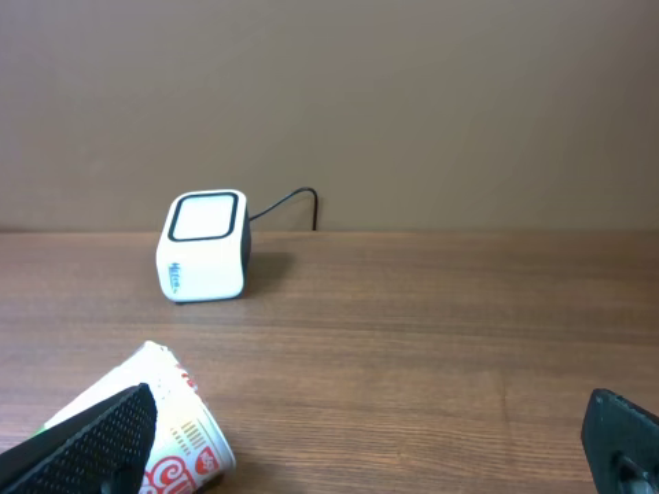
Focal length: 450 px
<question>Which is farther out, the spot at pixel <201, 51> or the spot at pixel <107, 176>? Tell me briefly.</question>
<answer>The spot at pixel <107, 176> is further.</answer>
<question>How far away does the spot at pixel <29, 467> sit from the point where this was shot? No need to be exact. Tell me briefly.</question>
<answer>About 7 centimeters from the camera.</answer>
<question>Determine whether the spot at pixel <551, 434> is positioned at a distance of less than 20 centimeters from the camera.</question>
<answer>nope</answer>
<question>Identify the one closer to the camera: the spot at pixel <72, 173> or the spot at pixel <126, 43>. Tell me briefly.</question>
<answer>The spot at pixel <126, 43> is nearer the lens.</answer>
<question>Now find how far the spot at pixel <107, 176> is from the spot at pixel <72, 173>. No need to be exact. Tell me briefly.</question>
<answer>Just about 6 centimeters.</answer>
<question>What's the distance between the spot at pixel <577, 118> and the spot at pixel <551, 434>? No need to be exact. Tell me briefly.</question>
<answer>Just about 40 centimeters.</answer>
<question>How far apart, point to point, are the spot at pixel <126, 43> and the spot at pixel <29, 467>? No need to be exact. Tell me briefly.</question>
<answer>Best guess: 63 centimeters.</answer>
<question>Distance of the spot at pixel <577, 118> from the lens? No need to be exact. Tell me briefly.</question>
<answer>Maybe 53 centimeters.</answer>
